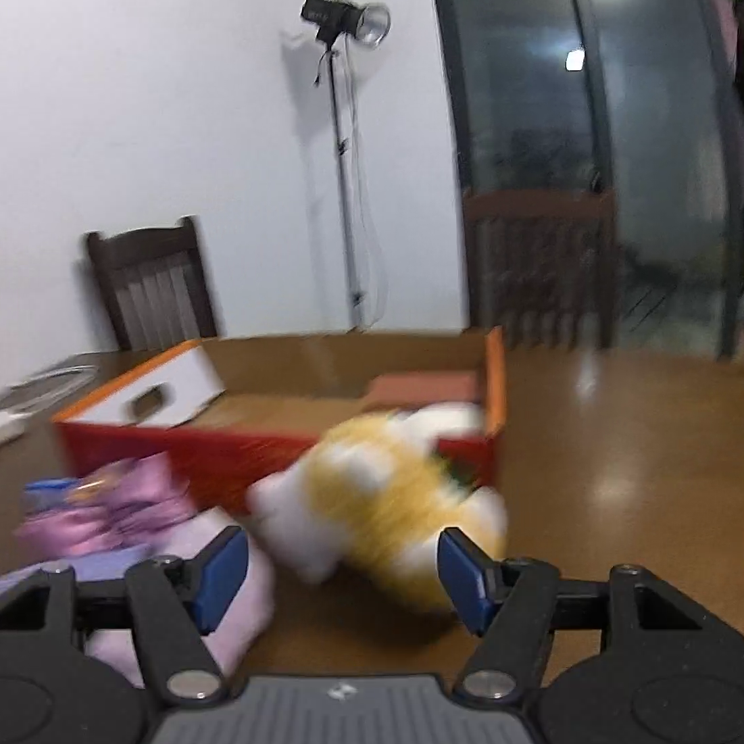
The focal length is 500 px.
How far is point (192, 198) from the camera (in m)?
1.240
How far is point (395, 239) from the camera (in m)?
1.872
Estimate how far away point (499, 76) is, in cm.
158.6
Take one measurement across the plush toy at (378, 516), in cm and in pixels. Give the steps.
Actual size ~ 9.0 cm
Opposite edges: (352, 417), (401, 603)
Size in pixels = sqrt((401 - 352)**2 + (603 - 417)**2) = 192 px
